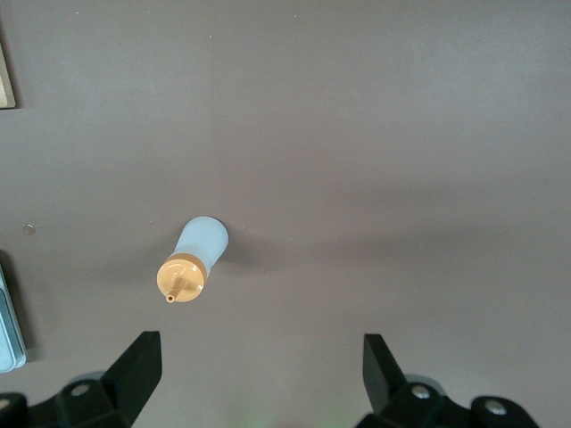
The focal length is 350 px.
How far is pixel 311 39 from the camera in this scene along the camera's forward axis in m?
0.474

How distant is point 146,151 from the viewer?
0.503 metres

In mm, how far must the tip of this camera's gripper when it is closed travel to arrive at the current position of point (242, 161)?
380

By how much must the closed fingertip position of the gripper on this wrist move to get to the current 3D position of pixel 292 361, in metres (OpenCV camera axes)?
(0.019, 0.197, 0.441)

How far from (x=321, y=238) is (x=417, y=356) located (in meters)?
0.286

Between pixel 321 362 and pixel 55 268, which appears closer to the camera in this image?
pixel 55 268

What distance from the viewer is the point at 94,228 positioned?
0.529 metres

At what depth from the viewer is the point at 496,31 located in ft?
1.578

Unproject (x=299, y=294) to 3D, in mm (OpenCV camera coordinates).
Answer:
(19, 131, 572)

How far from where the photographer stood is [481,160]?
0.527 meters

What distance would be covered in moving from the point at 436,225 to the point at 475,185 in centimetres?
8.6

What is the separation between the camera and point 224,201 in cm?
52.6

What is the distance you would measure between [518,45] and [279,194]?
1.322 ft

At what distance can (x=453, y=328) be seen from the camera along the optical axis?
602 mm

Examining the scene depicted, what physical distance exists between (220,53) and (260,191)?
0.656 ft

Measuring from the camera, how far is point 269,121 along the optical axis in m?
0.499

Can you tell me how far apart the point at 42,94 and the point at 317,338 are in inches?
22.07

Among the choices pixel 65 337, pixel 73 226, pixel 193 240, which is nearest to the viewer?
pixel 193 240

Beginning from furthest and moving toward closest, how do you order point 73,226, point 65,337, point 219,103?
point 65,337 > point 73,226 > point 219,103

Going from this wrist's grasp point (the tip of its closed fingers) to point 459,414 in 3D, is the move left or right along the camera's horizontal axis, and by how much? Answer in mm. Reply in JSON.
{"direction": "right", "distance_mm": 62}

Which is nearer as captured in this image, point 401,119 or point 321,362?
point 401,119

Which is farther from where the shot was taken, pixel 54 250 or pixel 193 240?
pixel 54 250

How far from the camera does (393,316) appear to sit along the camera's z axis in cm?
59.0

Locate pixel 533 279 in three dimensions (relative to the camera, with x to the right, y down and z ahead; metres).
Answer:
(0.419, 0.109, 0.584)

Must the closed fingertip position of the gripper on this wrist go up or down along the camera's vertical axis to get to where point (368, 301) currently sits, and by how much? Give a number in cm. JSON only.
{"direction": "down", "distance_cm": 8.6}

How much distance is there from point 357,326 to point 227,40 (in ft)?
1.612

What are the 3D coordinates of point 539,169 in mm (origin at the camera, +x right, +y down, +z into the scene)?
(394, -71, 535)
